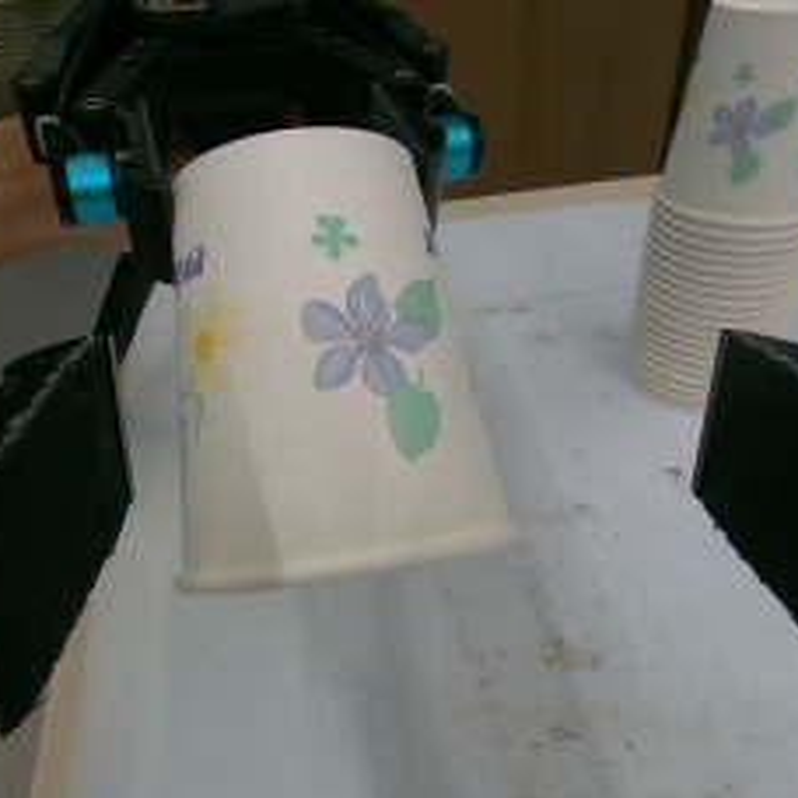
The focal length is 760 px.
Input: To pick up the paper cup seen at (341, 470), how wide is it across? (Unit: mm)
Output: About 55 mm across.
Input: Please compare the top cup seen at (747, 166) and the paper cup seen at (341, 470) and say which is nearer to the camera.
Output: It looks like the paper cup is nearer.
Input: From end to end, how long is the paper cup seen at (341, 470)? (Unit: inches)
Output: 3.2 in end to end.
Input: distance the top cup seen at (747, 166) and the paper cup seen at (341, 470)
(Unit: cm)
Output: Roughly 28.1 cm.
